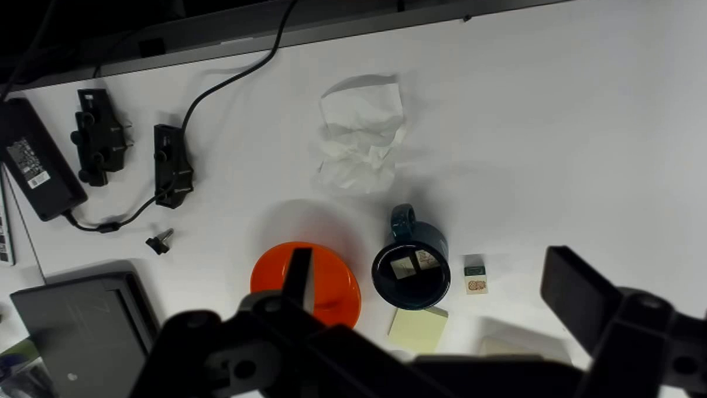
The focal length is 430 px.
The range from the camera to the spot at column 148, row 286 is 747 mm.
Measured from the camera, the power adapter at column 34, row 160 is 667 mm away.
The orange bowl at column 342, row 273 lies at roughly 649 mm from the camera.
The spot at column 672, row 267 is at a depth of 569 mm.
The estimated depth of the small wooden stamp block at column 475, row 284 from the camera is 607 mm.
Looking through the camera, the dark teal mug at column 434, row 238 is about 573 mm away.
In this image, the depth of the spot at column 509, row 307 is roughly 634 mm.
